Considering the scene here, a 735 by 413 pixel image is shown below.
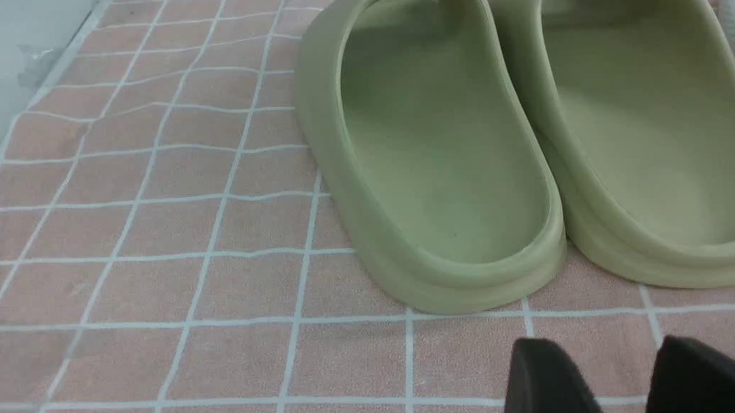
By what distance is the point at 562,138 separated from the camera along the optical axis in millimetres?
283

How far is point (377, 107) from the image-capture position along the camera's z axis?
0.351 m

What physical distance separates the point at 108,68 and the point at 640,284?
367mm

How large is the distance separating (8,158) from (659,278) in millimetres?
357

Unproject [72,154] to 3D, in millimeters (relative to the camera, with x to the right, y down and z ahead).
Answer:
(-174, -31, 380)

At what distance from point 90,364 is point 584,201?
21.7 centimetres

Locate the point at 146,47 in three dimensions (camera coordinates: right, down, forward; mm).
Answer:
(-159, -114, 466)

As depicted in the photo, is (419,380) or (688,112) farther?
(688,112)

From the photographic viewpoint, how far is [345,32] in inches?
12.09

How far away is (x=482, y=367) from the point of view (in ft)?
0.813

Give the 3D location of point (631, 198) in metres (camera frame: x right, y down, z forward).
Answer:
(0.112, -0.003, 0.277)

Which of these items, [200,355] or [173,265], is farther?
[173,265]

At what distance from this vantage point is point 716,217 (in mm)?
267

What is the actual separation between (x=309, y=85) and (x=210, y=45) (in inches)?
6.42

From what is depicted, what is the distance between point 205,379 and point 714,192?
22.5 cm

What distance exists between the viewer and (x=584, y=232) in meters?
0.270

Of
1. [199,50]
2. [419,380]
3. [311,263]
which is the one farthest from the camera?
[199,50]

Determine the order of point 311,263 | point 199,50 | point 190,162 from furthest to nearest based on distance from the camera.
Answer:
point 199,50 → point 190,162 → point 311,263

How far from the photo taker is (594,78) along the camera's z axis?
1.138ft

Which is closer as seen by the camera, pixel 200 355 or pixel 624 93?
pixel 200 355

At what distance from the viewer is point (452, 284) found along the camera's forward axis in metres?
0.250

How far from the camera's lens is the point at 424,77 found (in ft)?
1.186

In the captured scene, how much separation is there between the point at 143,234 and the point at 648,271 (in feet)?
0.766
